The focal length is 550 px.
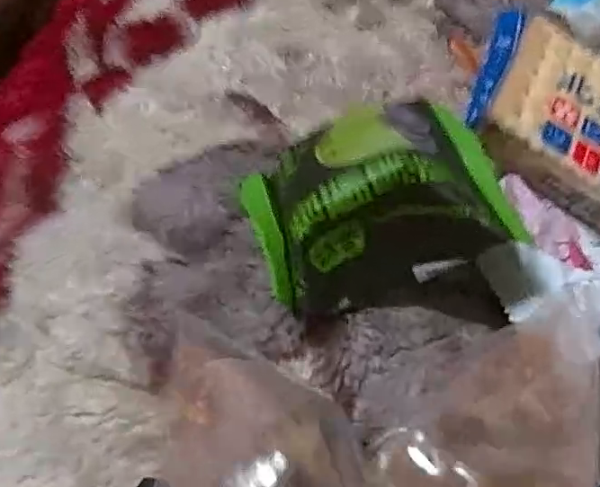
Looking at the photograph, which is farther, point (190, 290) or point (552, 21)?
point (552, 21)

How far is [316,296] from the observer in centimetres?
11.6

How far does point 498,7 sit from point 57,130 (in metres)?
0.202

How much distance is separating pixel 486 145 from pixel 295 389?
83mm

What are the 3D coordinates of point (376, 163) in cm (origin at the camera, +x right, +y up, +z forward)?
(1.6, 1.7, 11.4)

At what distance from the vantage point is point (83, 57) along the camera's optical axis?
19.5 cm

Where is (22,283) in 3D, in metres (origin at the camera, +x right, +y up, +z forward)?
(-0.072, -0.008, 0.130)

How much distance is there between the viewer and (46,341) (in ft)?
0.412

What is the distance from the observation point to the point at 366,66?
0.647ft

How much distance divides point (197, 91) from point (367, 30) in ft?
0.244

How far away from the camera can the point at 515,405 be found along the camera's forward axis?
3.67 inches

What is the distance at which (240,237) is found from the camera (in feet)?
0.483

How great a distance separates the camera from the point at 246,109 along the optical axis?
0.587ft

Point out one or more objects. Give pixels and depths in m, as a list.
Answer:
- green packet (383,217): 0.114 m

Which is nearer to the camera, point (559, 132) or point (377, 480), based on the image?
point (377, 480)

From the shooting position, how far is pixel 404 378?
117mm

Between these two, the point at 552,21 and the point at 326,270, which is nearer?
the point at 326,270

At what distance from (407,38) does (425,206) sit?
127 mm
